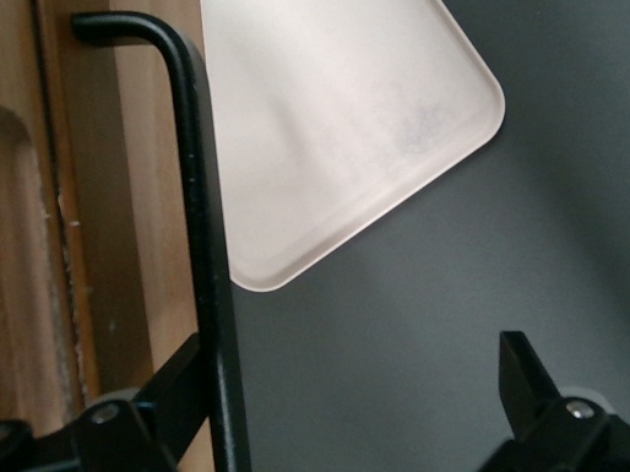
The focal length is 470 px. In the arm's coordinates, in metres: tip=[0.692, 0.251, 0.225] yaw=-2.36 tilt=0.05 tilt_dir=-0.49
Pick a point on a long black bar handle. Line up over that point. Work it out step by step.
Long black bar handle: at (107, 30)
Going straight down, the gripper lands at: (379, 220)
Gap right in the picture ≈ -0.068 m
Gap up in the picture ≈ 0.099 m
Picture right, in the arm's axes = (cos(yaw), sin(yaw)) = (cos(-2.36), sin(-2.36)) = (-0.710, -0.704)
Picture up, in the arm's axes = (-sin(yaw), cos(yaw)) = (0.704, -0.710)
Move = gap right × picture right + gap up × picture up = -0.068 × (-0.710, -0.704) + 0.099 × (0.704, -0.710) = (0.118, -0.022) m
Target = tip + move = (0.692, 0.251) + (0.118, -0.022) = (0.810, 0.229) m
Distance to move = √(0.118² + (-0.022)²) = 0.120 m
Lined up before moving (within 0.02 m)? 0.120 ≥ 0.02, so no
